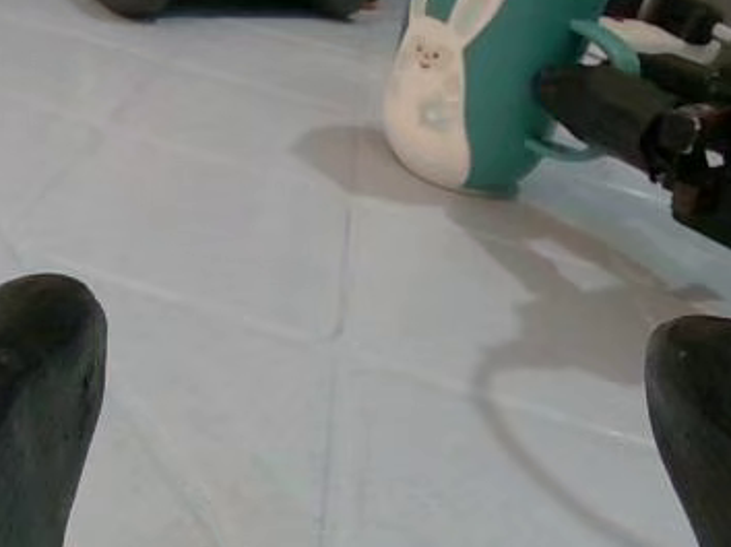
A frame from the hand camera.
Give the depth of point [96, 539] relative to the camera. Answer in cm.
roughly 16.8 centimetres

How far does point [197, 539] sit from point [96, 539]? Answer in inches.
roughly 0.8 inches

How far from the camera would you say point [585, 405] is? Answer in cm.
roughly 25.3 centimetres

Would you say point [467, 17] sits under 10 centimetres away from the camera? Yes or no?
no

